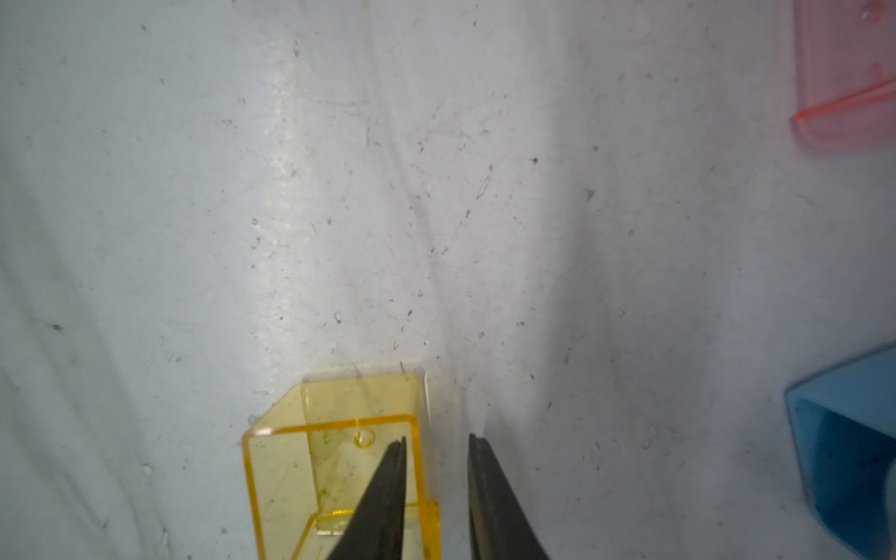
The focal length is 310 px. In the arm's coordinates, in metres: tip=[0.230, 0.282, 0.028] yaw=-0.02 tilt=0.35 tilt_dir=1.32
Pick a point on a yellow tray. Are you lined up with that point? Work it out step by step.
Yellow tray: at (334, 460)
Going straight down, the gripper lands at: (433, 430)
Offset right in the image ≈ -0.034 m
Offset up in the image ≈ -0.007 m
Image right, in the arm's axes = (cos(yaw), sin(yaw)) = (cos(-0.02), sin(-0.02)) = (1.000, -0.020)
Image up, in the arm's axes = (-sin(yaw), cos(yaw)) = (0.020, 1.000)
Move = offset right × image right + offset up × image up = -0.034 × (1.000, -0.020) + (-0.007) × (0.020, 1.000) = (-0.034, -0.006) m
Goal = tip + move = (0.230, 0.282) + (-0.034, -0.006) = (0.196, 0.276) m
Length of the move = √((-0.034)² + (-0.006)²) = 0.035 m
Lined up (within 0.02 m)? 0.035 ≥ 0.02, so no
